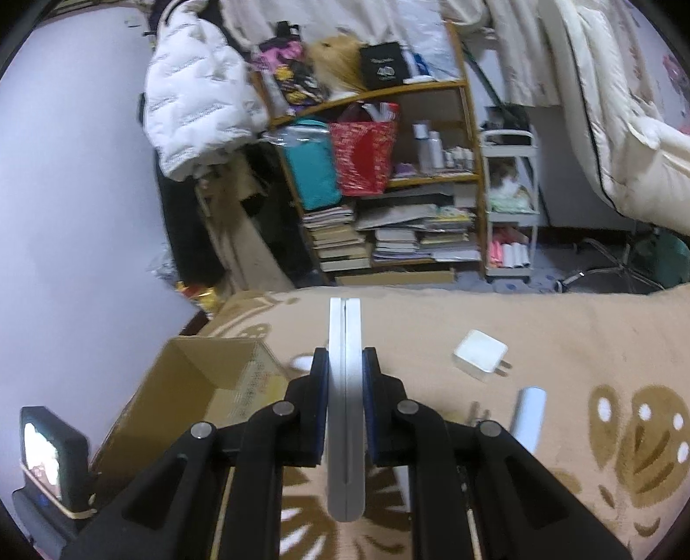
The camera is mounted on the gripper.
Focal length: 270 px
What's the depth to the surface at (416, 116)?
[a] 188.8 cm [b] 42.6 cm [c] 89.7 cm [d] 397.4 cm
c

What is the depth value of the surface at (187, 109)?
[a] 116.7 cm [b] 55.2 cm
b

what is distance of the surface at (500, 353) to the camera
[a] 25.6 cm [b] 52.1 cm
a

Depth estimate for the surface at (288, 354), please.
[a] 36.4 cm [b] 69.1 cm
a

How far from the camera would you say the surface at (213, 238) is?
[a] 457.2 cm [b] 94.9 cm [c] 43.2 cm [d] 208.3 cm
b

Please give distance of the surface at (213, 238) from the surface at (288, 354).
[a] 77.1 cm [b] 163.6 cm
a

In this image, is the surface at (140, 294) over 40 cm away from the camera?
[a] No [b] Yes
b

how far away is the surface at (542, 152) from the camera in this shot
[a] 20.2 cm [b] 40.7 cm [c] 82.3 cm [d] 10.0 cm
c

